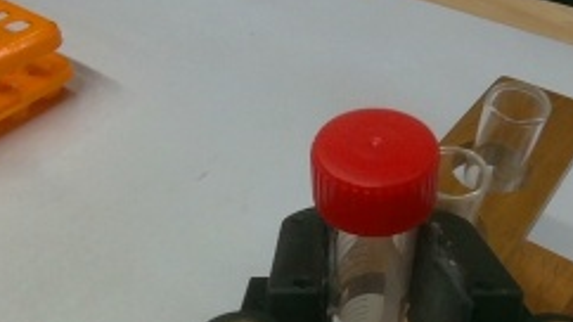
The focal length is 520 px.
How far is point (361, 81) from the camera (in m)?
0.33
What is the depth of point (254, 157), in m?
0.28
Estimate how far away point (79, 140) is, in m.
0.30
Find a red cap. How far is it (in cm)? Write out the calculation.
Location: (375, 150)
Edges: (375, 110), (375, 235)
Size in pixels = 235 - 110 = 125 px
Real size ≈ 1.9 cm
Depth = focal length × real size / size in pixels = 520 × 1.9 / 125 = 7.9 cm
